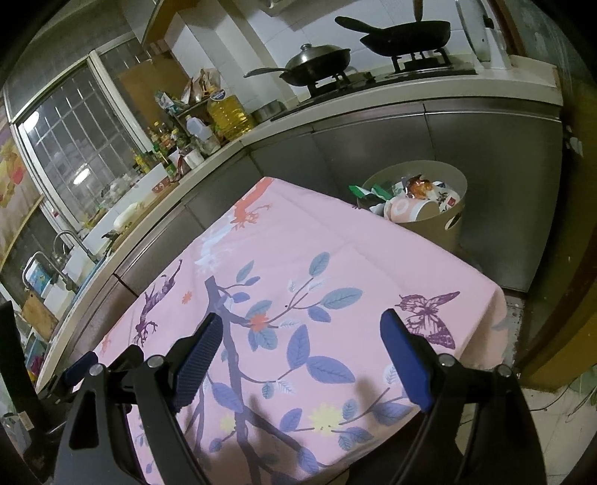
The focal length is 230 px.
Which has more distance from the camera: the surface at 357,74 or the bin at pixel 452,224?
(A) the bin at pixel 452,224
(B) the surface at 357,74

B

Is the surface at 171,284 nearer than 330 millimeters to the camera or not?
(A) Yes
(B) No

B

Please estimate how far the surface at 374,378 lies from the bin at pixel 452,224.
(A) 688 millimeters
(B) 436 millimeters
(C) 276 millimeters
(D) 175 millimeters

C

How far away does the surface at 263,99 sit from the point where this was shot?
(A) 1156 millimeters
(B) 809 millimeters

A

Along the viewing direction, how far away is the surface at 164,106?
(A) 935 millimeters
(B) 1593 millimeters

A

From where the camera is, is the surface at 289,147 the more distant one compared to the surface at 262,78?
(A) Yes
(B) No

B

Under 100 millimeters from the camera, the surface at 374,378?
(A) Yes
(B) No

B

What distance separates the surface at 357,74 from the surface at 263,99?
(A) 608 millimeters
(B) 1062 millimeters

A

